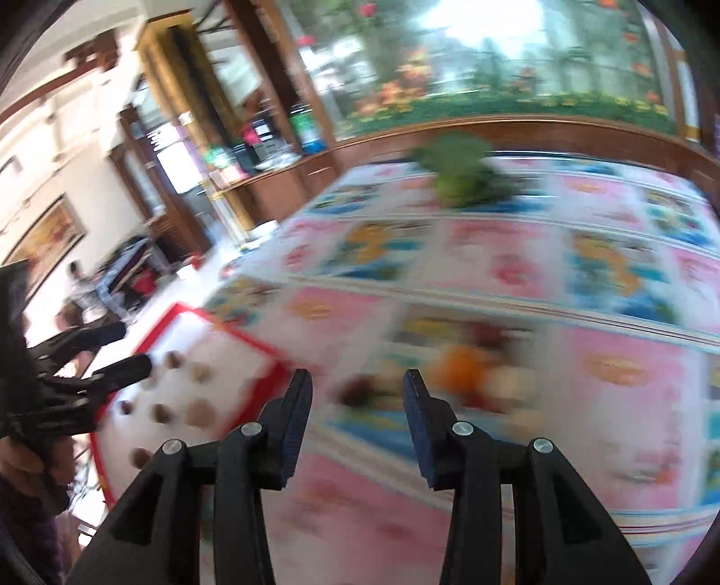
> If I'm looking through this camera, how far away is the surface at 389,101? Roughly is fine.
102 centimetres
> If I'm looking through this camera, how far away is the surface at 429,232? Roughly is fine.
32 centimetres
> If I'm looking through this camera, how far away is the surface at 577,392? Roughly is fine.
13 centimetres
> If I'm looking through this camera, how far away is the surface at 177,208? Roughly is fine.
286 centimetres
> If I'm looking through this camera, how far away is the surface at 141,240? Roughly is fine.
283 centimetres
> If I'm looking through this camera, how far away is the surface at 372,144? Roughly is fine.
118 centimetres
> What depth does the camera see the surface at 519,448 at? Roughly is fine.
7 centimetres
